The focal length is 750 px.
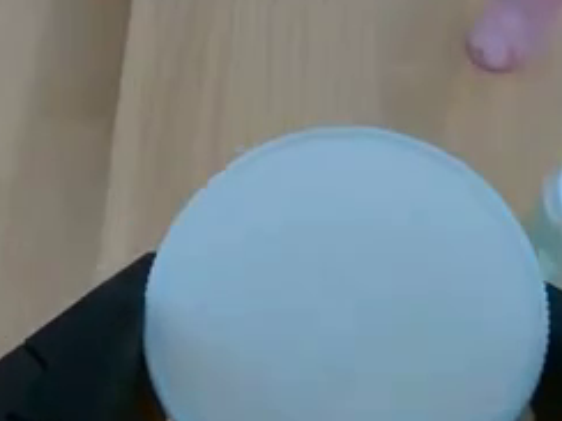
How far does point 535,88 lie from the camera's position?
27.3 cm

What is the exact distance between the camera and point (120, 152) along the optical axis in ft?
0.824

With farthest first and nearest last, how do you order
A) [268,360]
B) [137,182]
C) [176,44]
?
[176,44], [137,182], [268,360]

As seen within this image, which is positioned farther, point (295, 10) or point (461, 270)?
point (295, 10)

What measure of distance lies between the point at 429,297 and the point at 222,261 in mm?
23

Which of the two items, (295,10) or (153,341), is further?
(295,10)

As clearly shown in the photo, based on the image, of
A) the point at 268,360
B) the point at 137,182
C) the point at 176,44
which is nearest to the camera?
the point at 268,360

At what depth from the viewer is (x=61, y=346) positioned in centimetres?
7.6

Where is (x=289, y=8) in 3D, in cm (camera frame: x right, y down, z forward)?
(0.3, -7.7, 27.9)

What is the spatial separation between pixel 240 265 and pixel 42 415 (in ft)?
0.093

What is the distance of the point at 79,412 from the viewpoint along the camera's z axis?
0.221 ft

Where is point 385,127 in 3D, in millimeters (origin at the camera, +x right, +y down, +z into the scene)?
(36, -29, 263)

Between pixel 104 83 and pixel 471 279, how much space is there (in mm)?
255

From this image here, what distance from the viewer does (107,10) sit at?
0.326 meters

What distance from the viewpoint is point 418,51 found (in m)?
0.276

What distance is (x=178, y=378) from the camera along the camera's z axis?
8.0 centimetres

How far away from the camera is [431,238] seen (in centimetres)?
8.6

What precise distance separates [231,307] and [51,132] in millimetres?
240

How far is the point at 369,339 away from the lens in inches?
3.19

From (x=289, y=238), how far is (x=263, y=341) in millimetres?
12

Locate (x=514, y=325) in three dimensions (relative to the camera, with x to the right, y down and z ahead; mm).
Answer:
(25, 12, 82)

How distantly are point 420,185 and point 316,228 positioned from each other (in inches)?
0.53

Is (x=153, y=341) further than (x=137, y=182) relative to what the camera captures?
No
